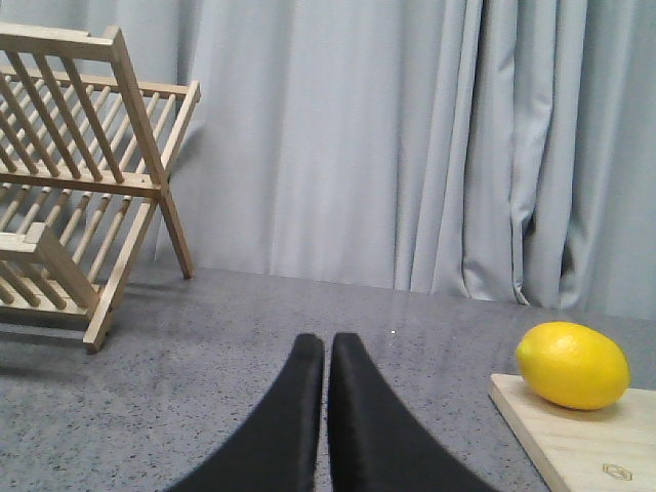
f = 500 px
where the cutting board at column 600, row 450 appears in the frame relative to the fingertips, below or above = below
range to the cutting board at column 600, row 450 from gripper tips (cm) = 31.4
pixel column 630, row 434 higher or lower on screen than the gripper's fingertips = lower
